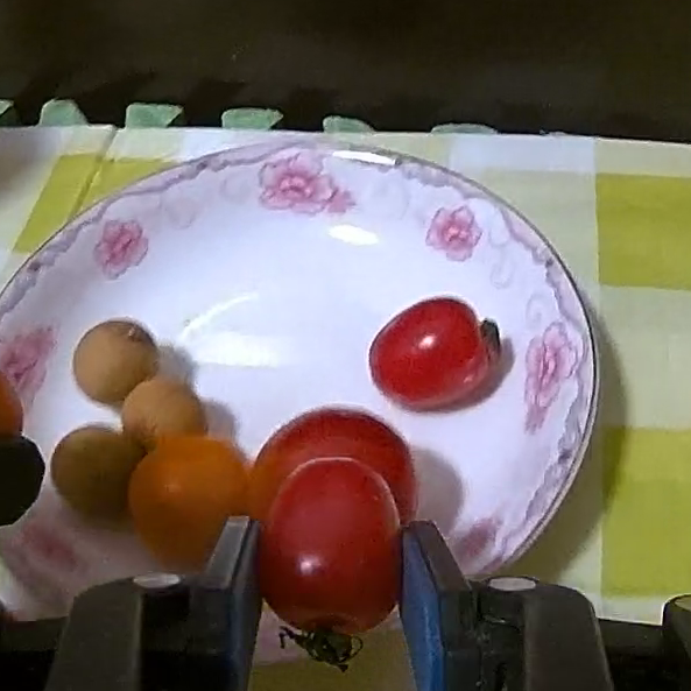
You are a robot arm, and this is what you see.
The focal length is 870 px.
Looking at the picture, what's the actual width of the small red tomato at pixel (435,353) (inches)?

1.3in

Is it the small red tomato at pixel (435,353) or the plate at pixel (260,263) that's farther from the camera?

The plate

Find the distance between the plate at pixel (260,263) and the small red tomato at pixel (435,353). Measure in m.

0.082m

